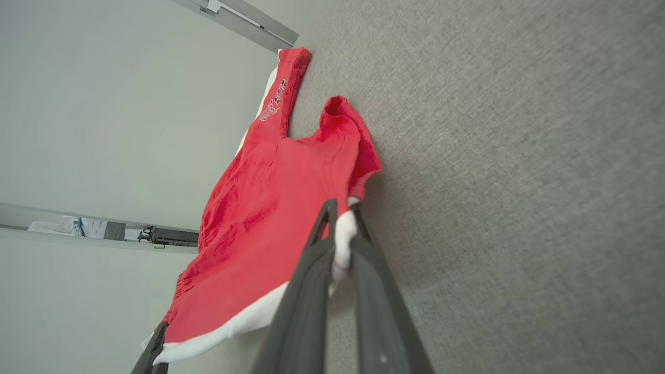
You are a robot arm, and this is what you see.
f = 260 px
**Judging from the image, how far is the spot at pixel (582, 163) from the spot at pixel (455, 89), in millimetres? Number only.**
63

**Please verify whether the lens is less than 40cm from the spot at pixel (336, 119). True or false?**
true

